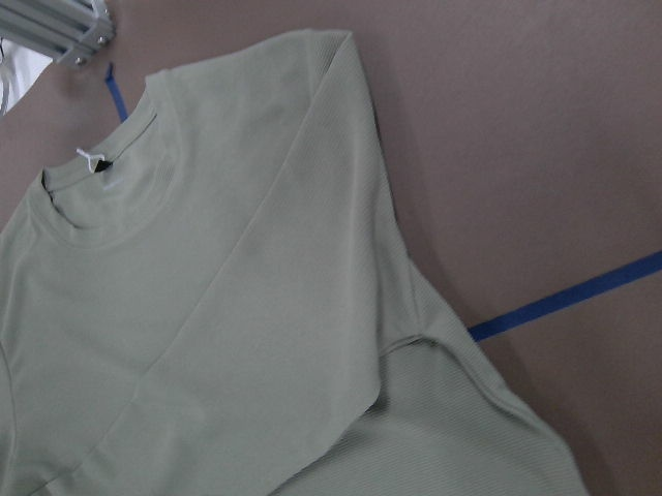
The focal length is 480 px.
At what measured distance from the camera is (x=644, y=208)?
0.273 meters

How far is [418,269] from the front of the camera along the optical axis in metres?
0.327

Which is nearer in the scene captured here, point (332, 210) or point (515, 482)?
point (515, 482)

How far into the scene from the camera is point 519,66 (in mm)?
304

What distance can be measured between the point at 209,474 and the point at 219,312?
0.133m

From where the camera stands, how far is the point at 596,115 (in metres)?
0.285

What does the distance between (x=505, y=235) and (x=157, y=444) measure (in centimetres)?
33.6

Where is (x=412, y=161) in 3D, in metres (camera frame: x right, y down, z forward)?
(0.055, -0.059, 0.332)

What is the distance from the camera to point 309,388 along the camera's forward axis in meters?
0.351

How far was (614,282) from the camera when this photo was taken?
27.8 centimetres

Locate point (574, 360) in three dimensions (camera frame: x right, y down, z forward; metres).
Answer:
(0.145, 0.068, 0.286)

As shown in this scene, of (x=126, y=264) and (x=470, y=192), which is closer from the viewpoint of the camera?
(x=470, y=192)

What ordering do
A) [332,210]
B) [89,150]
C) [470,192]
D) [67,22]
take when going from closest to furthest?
[470,192]
[332,210]
[67,22]
[89,150]

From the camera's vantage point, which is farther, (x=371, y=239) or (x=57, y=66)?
(x=57, y=66)

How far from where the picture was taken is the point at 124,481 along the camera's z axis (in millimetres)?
431

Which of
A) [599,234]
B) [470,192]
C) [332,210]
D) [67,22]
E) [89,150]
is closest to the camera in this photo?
[599,234]

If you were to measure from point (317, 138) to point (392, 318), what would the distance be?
0.468 ft

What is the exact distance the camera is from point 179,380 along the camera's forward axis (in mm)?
406

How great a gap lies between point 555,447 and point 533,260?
0.369ft

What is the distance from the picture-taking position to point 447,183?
0.321m

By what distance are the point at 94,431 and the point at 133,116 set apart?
11.77 inches

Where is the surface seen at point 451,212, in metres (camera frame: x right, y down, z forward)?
(0.080, -0.023, 0.319)

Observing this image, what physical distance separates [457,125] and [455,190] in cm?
4.4
